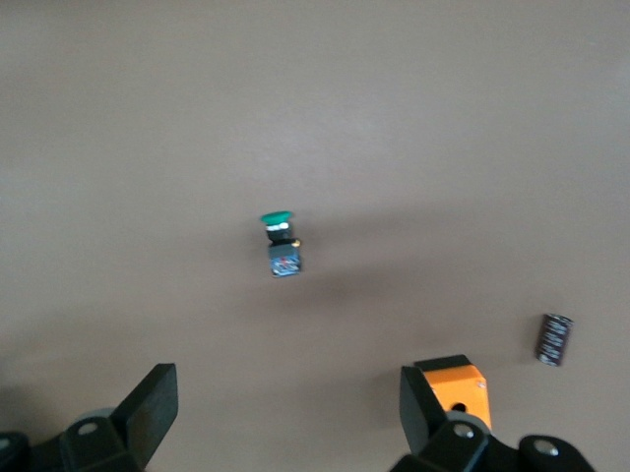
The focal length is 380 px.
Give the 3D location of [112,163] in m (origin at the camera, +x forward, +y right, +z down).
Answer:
(0.483, -0.261, -0.094)

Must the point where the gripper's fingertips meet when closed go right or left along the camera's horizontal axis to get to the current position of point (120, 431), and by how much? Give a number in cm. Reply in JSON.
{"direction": "left", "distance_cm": 4.8}

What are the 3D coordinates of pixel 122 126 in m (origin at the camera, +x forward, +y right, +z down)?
(0.475, -0.245, -0.140)

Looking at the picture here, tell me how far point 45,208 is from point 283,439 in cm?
45.0

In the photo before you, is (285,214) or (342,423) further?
(342,423)

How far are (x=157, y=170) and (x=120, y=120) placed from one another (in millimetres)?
76

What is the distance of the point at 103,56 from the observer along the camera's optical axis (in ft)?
1.518

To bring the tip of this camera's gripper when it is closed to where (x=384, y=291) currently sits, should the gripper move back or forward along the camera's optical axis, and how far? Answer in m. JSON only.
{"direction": "forward", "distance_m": 0.339}

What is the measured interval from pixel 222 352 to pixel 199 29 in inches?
16.32

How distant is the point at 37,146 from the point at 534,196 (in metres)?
0.634

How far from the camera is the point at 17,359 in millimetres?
527

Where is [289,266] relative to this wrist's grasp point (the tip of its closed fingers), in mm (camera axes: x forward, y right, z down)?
(309, -23, -23)

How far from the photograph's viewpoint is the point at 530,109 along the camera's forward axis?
46.2 centimetres

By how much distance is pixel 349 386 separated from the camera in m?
0.525

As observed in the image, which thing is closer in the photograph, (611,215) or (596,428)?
(611,215)

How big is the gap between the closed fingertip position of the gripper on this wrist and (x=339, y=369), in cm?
37.9

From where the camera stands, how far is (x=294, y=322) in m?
0.511

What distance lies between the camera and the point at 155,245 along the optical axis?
49.9 cm

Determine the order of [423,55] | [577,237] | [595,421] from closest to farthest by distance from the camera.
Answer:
[423,55] → [577,237] → [595,421]

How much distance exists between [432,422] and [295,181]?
395mm

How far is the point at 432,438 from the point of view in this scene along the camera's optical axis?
0.104 metres

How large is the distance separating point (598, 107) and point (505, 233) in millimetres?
186

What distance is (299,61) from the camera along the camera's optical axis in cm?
45.9

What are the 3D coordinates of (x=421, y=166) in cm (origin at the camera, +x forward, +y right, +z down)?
(47.6, 13.0, -8.9)

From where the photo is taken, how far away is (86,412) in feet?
1.764

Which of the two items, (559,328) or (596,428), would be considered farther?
(596,428)

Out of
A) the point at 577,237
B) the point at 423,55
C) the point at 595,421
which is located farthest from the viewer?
the point at 595,421
